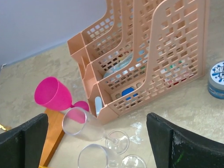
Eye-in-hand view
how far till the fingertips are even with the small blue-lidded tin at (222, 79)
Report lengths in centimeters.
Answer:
That'd be 16.9 cm.
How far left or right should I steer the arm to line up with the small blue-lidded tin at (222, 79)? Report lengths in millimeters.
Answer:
Estimate: 260 mm right.
